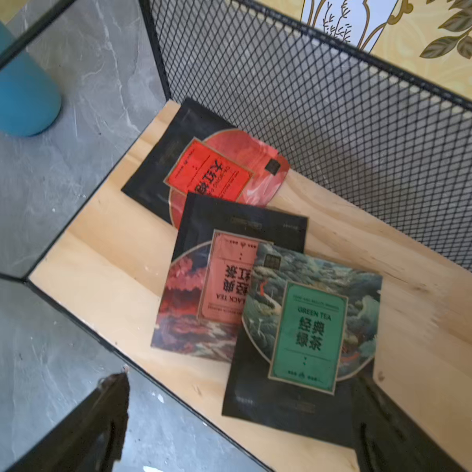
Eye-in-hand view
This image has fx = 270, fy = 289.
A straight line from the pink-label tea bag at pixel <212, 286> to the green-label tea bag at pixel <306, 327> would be 2.3 in long.
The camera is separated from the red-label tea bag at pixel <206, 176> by 7.0 in.
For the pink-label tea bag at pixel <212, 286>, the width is 1.0 in.
